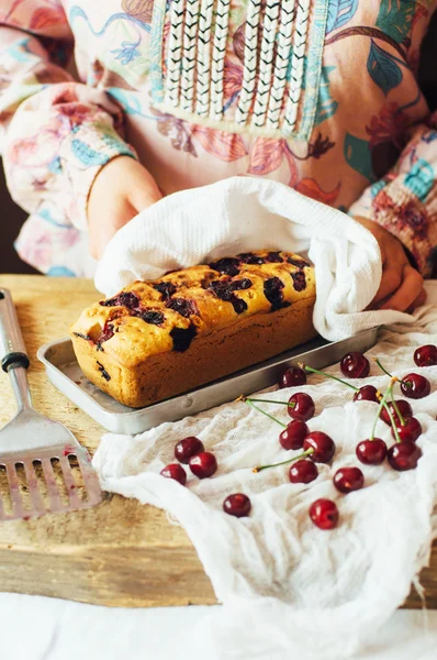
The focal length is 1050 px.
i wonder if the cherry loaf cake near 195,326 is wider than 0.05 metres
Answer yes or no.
Yes.
